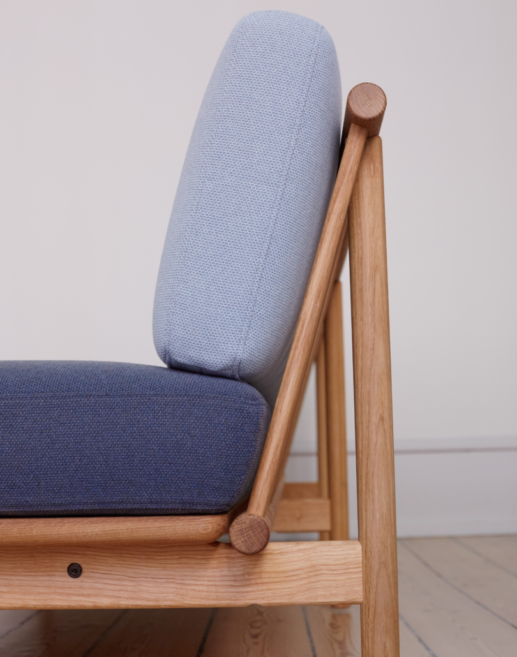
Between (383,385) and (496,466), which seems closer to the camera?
(383,385)

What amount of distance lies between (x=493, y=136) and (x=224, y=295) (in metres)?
1.90

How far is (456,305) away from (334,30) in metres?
1.12

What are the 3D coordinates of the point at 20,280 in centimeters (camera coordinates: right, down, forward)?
(-86, -17, 203)

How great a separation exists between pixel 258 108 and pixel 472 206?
1695mm

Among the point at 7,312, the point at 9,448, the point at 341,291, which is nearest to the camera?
the point at 9,448

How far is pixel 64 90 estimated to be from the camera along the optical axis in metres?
2.08

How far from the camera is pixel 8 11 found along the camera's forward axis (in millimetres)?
2107

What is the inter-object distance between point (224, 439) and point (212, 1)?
2.06 meters

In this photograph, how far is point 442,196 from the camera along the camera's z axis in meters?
2.07

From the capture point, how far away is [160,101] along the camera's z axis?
2.08 m

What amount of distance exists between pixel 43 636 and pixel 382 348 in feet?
2.82

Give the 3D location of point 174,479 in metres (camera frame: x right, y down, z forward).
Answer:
(-0.08, 0.15, 0.55)

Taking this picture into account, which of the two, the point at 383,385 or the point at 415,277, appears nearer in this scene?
the point at 383,385

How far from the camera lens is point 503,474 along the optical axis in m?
2.03

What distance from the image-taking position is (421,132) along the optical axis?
208 cm

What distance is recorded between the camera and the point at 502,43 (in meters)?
2.10

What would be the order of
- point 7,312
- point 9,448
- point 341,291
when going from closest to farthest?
point 9,448, point 341,291, point 7,312

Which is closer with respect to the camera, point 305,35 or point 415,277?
point 305,35

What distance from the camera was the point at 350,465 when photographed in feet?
6.59

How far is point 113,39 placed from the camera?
6.87 ft

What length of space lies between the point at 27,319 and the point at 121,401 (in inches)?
64.0

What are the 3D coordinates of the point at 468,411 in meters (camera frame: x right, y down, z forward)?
(0.76, 0.30, 2.03)
